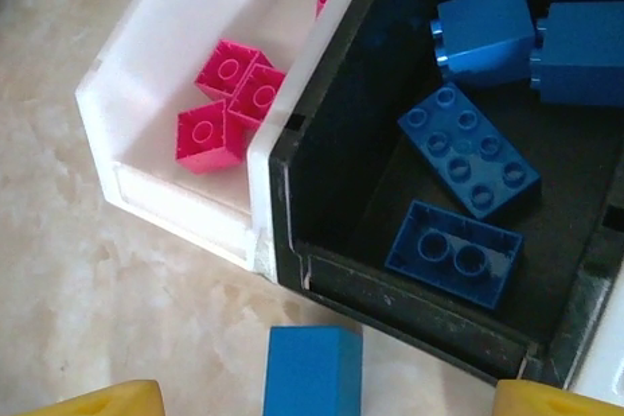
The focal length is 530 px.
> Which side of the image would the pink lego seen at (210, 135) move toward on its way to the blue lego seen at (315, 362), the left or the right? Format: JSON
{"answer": "right"}
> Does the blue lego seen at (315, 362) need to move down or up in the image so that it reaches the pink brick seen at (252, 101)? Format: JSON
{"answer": "up"}
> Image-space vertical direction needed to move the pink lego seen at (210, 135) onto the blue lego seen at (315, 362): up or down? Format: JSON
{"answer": "down"}
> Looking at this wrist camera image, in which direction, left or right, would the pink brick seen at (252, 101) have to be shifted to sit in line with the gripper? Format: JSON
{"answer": "right"}
